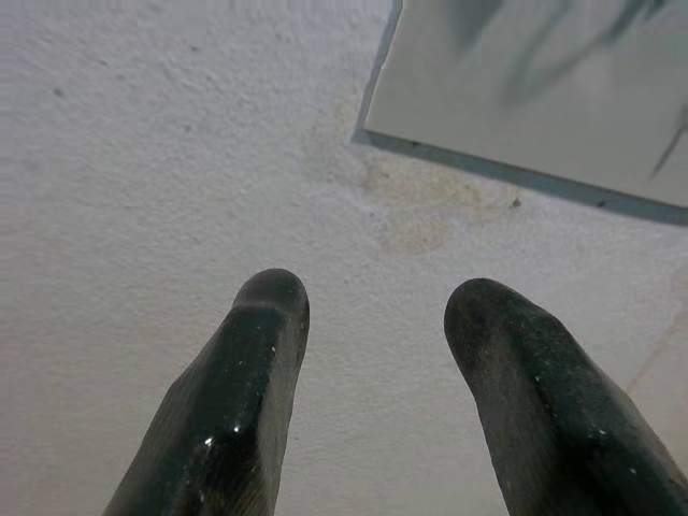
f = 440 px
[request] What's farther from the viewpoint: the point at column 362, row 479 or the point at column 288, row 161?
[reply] the point at column 362, row 479
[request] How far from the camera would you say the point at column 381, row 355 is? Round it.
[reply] roughly 27 centimetres
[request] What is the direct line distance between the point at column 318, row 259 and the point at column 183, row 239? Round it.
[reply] roughly 6 centimetres
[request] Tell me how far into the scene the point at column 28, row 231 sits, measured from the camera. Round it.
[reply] roughly 17 centimetres
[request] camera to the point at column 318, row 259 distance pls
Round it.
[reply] roughly 22 centimetres
